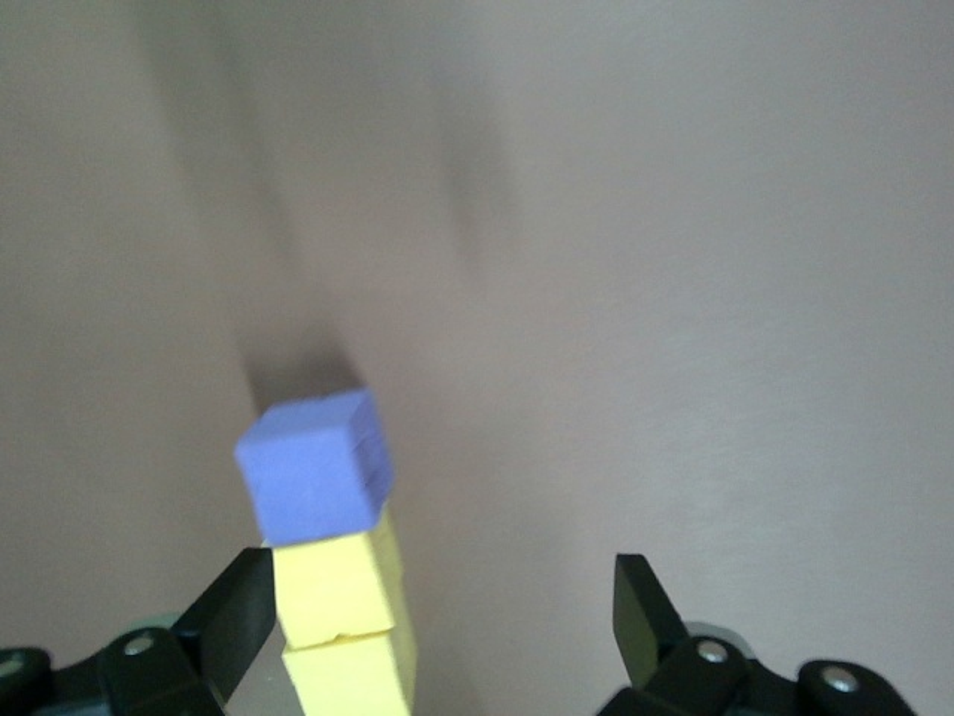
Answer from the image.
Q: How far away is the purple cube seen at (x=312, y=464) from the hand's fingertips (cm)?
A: 14.7 cm
